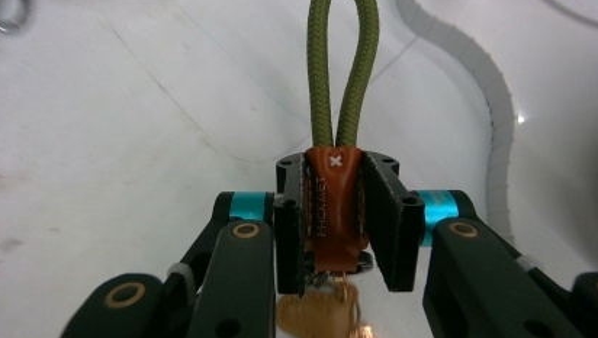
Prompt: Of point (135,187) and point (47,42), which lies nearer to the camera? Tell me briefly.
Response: Should be point (135,187).

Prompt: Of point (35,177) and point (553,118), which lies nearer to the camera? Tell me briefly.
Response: Should be point (553,118).

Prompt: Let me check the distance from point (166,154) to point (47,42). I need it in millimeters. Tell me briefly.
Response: Approximately 100 millimeters.

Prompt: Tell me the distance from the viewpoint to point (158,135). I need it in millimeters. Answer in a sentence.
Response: Point (158,135) sits about 156 millimeters away.

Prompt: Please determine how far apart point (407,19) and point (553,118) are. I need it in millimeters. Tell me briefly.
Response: Around 81 millimeters.

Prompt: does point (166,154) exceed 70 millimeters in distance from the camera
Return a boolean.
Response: true

